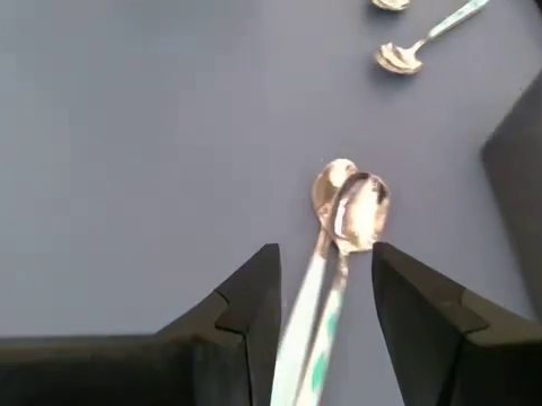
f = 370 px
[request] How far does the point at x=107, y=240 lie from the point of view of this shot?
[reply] The camera is 8.4 in from the point at x=107, y=240.
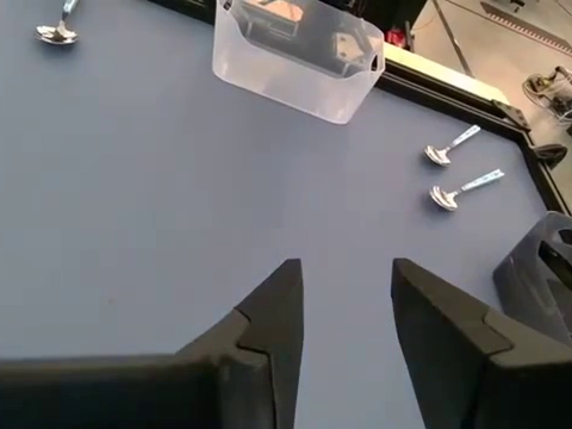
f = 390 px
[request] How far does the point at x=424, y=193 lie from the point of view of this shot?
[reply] The camera is 17.3 in from the point at x=424, y=193.
